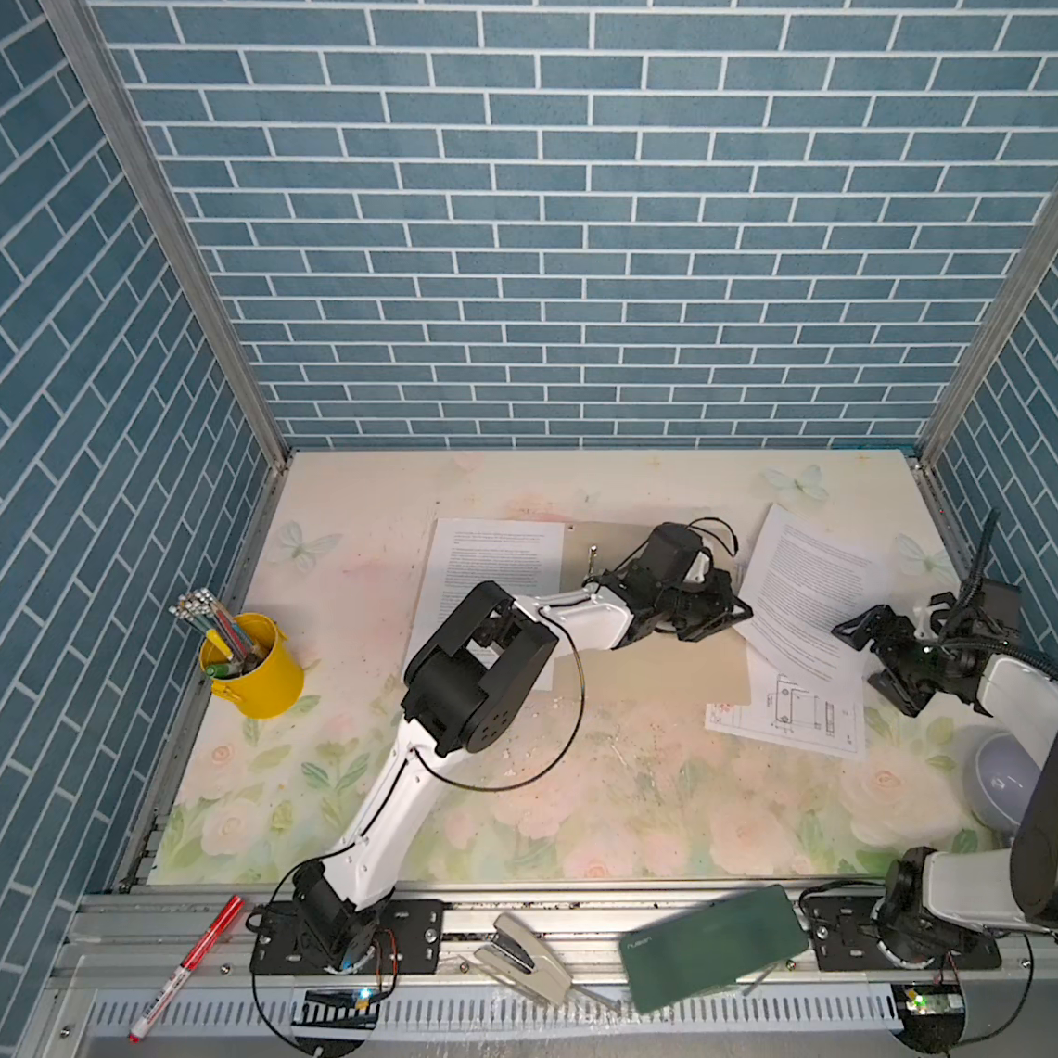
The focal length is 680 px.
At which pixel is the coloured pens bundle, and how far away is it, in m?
(202, 606), 0.828 m
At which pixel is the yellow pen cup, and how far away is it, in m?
(248, 660), 0.826 m
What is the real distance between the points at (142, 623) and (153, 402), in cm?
29.3
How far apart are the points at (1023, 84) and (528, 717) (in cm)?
100.3
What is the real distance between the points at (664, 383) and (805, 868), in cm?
74.2
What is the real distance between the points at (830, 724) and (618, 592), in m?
0.37
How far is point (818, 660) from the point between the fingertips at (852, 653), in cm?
6.6
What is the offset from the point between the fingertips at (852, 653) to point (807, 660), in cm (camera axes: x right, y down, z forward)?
-4.2, 2.2, 5.7
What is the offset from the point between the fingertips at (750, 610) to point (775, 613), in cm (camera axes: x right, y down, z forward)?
5.3, 1.3, 6.0
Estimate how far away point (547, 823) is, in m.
0.83
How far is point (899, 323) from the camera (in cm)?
108.3
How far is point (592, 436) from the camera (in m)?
1.27
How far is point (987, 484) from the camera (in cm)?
111.7
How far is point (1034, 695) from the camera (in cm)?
56.6
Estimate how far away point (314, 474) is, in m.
1.22
